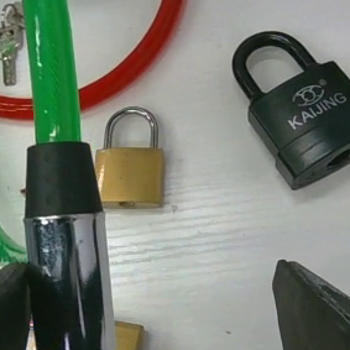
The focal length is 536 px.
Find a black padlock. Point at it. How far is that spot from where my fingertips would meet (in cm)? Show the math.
Where the fingertips would meet: pixel (153, 272), depth ~ 15.0 cm
Black padlock: pixel (316, 126), depth ~ 26.1 cm
Forward = object depth - fingertip depth = 26.1 - 15.0 = 11.1 cm
Right of the fingertips ~ 7.9 cm
Down from the fingertips ~ -5.8 cm
Distance = sqrt(forward**2 + right**2 + down**2) = sqrt(11.1**2 + 7.9**2 + (-5.8)**2) = 14.8 cm
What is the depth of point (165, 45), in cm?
31.6
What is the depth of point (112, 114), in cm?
30.5
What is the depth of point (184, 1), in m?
0.32
